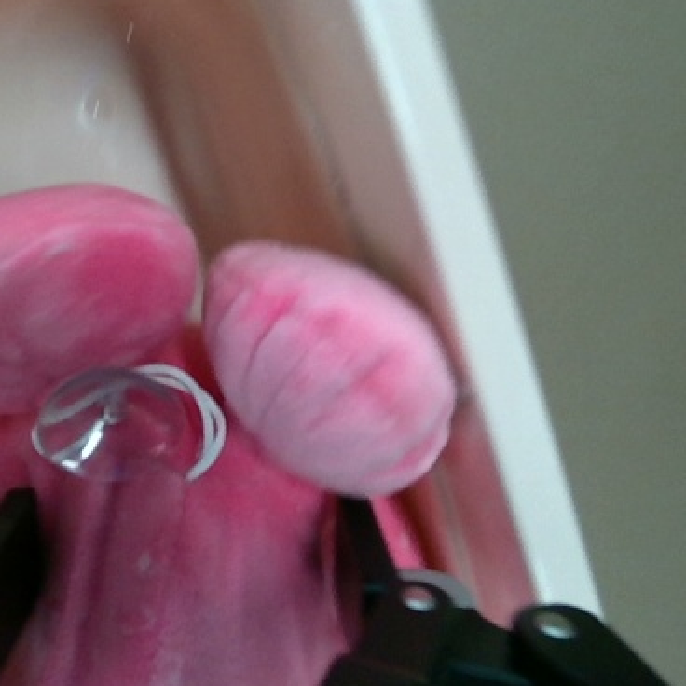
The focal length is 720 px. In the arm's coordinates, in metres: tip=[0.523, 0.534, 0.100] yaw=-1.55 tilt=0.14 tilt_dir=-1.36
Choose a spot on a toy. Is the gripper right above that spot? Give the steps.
Toy: pixel (191, 597)
Going straight down, the gripper lands at: (195, 528)
Gap right in the picture ≈ -0.003 m
Gap up in the picture ≈ 0.000 m
Picture right, in the arm's axes = (cos(yaw), sin(yaw)) = (cos(-1.55), sin(-1.55)) = (0.021, -1.000)
Picture up, in the arm's axes = (-sin(yaw), cos(yaw)) = (1.000, 0.021)
Move = gap right · picture right + gap up · picture up = -0.003 · (0.021, -1.000) + 0.000 · (1.000, 0.021) = (0.000, 0.003) m
Goal = tip + move = (0.523, 0.534) + (0.000, 0.003) = (0.523, 0.537) m
Distance to move = √(0.000² + 0.003²) = 0.003 m
Lined up (within 0.02 m)? 0.003 < 0.02, so yes
